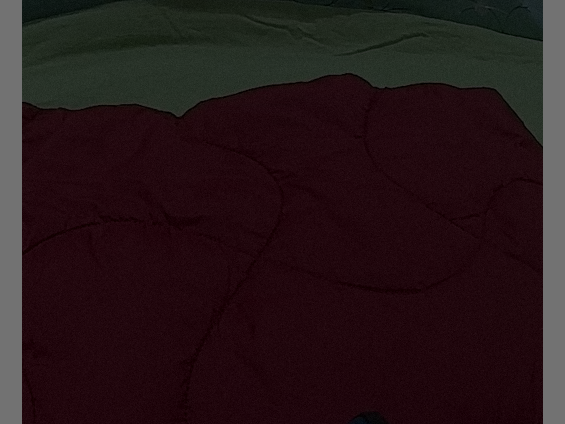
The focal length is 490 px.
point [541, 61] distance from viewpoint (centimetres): 70
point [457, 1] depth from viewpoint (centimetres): 66
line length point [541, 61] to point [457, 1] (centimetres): 17
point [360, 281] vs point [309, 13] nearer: point [360, 281]
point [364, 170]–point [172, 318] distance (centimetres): 15
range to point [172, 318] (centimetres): 19
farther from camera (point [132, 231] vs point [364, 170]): point [364, 170]
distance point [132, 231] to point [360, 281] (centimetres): 11
